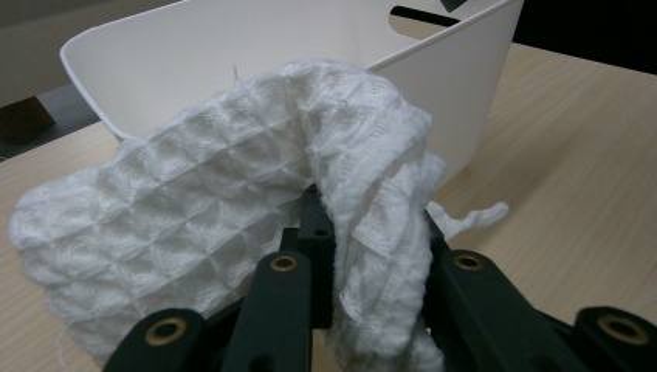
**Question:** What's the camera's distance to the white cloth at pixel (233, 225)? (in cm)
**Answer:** 10.3

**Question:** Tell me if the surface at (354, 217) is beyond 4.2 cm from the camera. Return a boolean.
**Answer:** True

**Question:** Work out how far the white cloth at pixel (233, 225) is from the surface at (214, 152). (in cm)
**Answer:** 2.4

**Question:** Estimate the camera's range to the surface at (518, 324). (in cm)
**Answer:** 5.5

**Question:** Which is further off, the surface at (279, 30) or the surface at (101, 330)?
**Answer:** surface at (279, 30)

